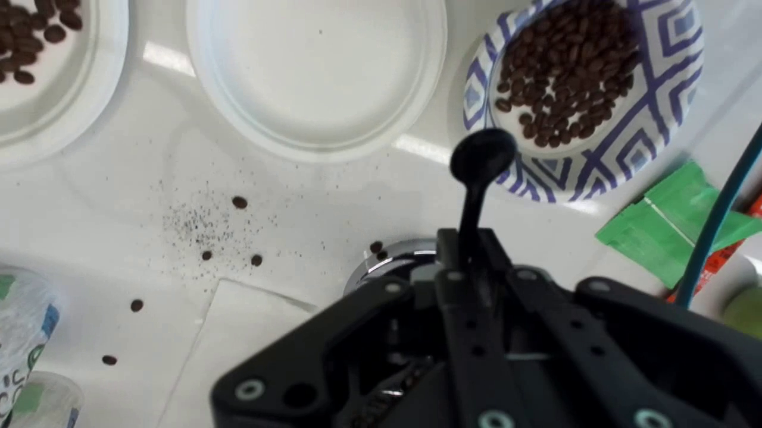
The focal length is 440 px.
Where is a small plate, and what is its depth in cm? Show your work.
Position in the image: (322, 71)
Opposite edges: (200, 81), (437, 81)
Apparent size = 437 - 200 = 237 px
True size: about 14.4 cm
Depth = focal length * true size / apparent size = 440 * 14.4 / 237 = 26.7 cm
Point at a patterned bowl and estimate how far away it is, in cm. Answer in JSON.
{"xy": [566, 71], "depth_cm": 29.0}
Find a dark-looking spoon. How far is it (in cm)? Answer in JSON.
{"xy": [483, 156], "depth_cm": 14.2}
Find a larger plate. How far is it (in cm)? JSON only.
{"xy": [24, 41], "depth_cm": 24.5}
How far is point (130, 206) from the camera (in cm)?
30.5
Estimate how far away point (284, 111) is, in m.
0.283
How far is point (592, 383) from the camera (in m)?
0.077
